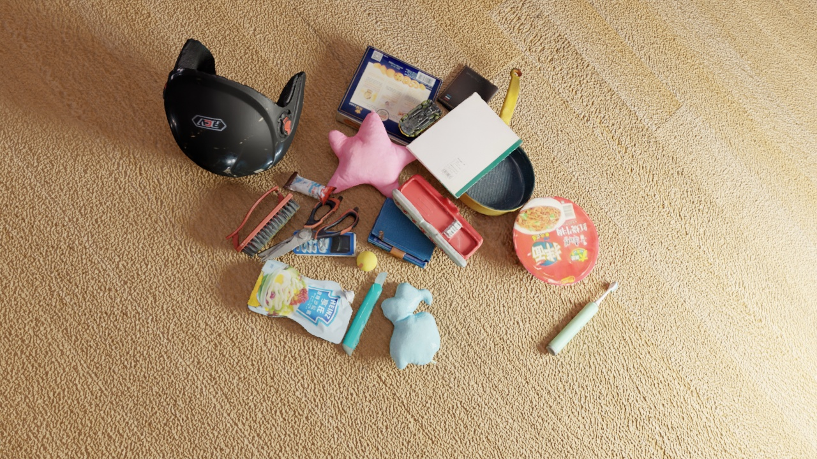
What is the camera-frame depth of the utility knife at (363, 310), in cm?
114.1
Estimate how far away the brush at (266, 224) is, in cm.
112.0
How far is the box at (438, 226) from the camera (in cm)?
115.9
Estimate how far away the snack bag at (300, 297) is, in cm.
111.2
